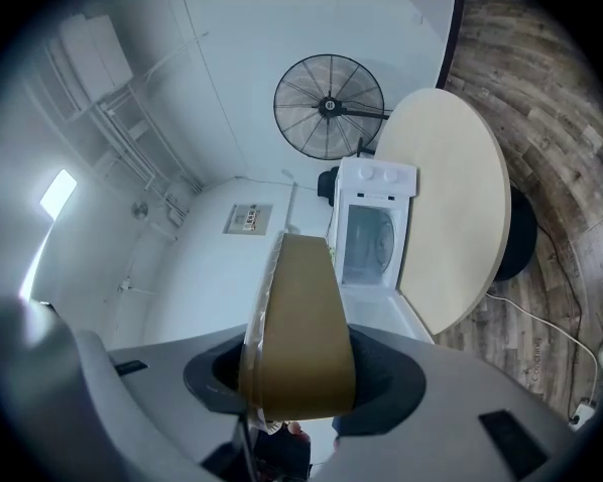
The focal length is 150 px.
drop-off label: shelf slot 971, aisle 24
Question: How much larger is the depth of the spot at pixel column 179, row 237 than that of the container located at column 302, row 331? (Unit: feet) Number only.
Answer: 5.5

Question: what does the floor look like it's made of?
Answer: wood or wood-look planks

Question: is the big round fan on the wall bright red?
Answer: no, it's black

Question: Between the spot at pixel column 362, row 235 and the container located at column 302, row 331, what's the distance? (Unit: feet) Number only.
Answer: 2.4

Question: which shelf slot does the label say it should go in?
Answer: slot 971

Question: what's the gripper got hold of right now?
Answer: a brown, cardboard-looking object

